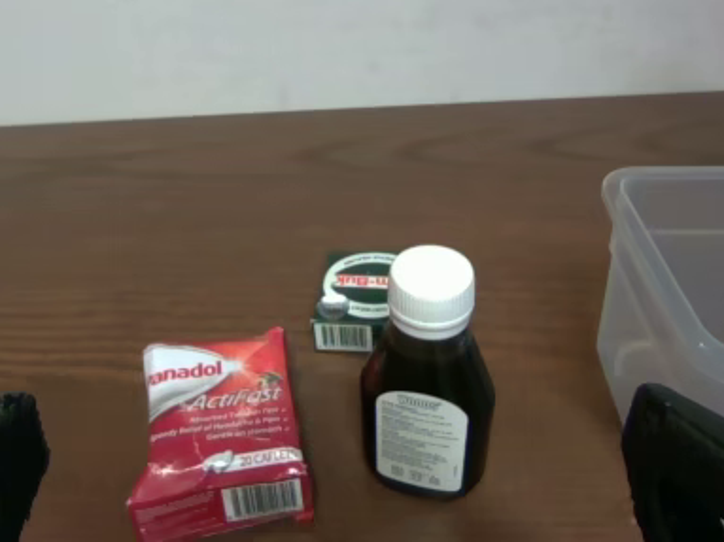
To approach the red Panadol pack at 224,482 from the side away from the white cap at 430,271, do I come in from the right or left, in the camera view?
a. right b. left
b
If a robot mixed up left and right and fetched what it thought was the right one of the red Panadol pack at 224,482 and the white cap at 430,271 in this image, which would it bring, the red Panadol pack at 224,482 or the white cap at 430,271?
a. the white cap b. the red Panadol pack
b
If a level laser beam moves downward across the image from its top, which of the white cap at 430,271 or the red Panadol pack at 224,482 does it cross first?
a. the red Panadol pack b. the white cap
b
